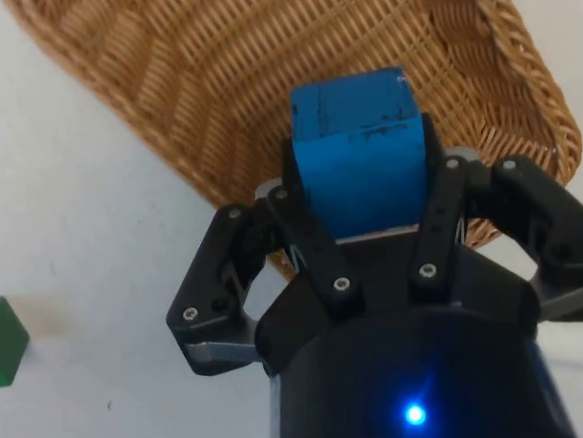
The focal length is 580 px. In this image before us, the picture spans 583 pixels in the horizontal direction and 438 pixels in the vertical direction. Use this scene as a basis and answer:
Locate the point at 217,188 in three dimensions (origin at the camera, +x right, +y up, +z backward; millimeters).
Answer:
(-42, 17, -332)

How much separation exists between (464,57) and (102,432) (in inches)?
18.90

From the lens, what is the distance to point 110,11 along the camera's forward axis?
305 millimetres

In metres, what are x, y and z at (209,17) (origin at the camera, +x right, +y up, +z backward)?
(-0.046, 0.112, -0.327)

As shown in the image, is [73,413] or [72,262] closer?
[72,262]

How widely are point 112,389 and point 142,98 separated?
330mm

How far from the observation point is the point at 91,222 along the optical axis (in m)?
0.420

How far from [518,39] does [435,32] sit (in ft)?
0.178

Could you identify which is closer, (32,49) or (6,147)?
(32,49)

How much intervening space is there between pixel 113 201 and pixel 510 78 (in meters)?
0.268

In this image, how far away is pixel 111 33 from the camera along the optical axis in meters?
0.302

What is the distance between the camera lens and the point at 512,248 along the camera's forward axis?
46.2 cm

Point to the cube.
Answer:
[359, 151]

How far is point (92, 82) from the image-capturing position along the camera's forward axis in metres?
0.288

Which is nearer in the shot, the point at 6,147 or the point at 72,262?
the point at 6,147

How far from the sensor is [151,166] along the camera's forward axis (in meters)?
0.395

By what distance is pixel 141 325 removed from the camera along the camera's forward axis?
19.17 inches

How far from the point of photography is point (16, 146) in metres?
0.380
